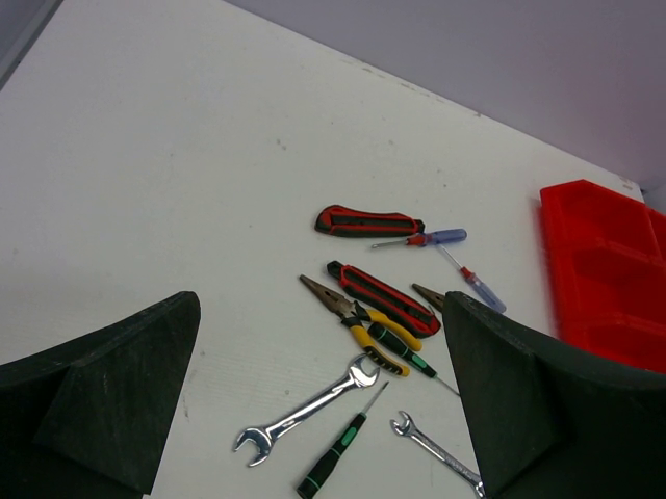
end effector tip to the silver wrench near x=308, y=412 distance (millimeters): 292
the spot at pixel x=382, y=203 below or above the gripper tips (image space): above
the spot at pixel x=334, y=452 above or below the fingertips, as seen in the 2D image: below
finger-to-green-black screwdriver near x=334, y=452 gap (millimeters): 298
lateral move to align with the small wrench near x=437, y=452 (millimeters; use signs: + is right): 117
